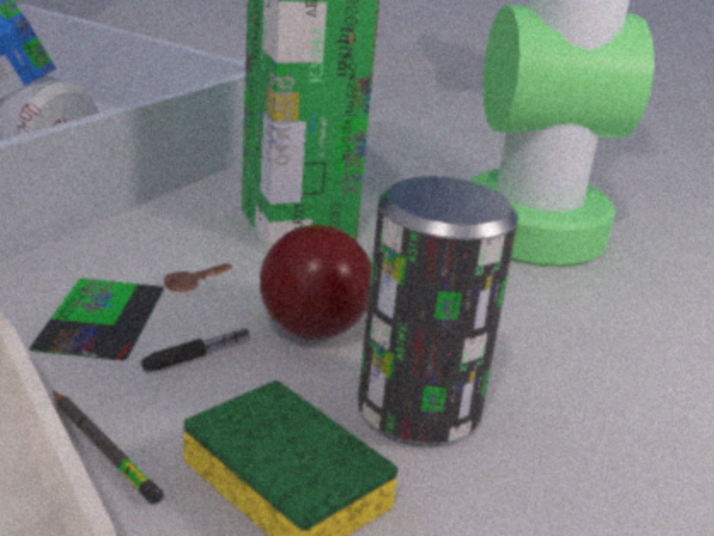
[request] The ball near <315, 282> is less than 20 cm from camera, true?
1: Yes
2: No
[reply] 2
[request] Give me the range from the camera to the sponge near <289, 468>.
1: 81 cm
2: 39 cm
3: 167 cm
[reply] 2
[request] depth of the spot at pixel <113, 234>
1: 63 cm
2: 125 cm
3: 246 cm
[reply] 1
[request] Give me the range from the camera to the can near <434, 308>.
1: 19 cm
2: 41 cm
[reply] 2
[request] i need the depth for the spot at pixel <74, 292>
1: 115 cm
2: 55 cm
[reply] 2
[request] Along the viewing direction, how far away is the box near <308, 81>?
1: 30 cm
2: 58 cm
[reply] 2
